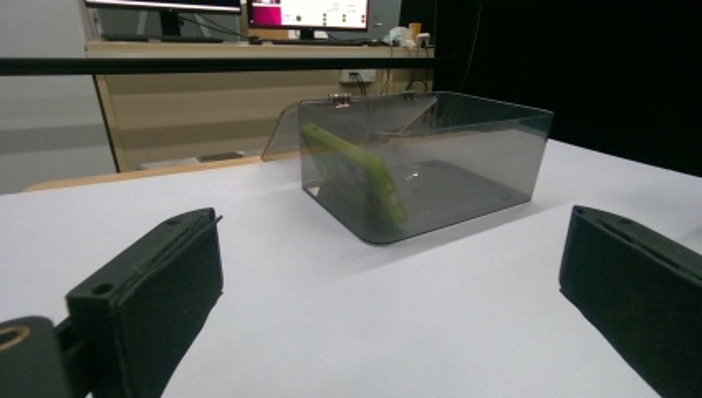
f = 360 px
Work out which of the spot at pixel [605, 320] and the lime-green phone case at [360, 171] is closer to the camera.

The spot at pixel [605, 320]

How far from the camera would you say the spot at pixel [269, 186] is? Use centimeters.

Around 42.3 cm

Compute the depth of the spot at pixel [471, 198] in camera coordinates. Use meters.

Around 0.345 m

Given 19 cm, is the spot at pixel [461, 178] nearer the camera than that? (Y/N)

N

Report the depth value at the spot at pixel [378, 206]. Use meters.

Around 0.294 m

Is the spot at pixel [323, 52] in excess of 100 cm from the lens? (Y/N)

Y

